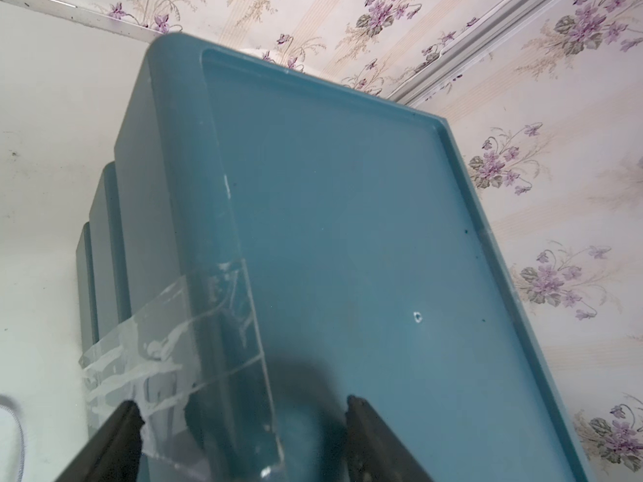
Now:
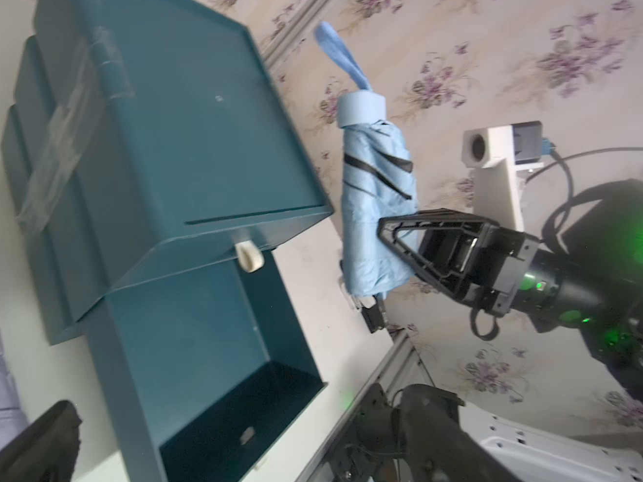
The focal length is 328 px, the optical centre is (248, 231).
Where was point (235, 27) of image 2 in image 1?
[427, 125]
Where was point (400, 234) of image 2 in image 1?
out of view
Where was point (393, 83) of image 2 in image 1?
[603, 151]
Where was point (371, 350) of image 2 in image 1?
out of view
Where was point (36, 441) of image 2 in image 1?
on the gripper
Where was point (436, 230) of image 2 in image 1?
moved
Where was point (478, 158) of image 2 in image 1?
moved
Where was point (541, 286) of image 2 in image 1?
out of view
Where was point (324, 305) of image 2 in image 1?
hidden
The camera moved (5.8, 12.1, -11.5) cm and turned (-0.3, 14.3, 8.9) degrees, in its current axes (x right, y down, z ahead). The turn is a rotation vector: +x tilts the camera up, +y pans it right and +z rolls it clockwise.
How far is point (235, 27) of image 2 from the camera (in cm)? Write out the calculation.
Same point in image 1: (427, 125)
Lens distortion: small, but non-square pixels can throw off triangulation
Depth ~ 32.6 cm
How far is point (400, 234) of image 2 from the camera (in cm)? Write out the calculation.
Same point in image 1: out of view, so can't triangulate
Depth ~ 27.6 cm
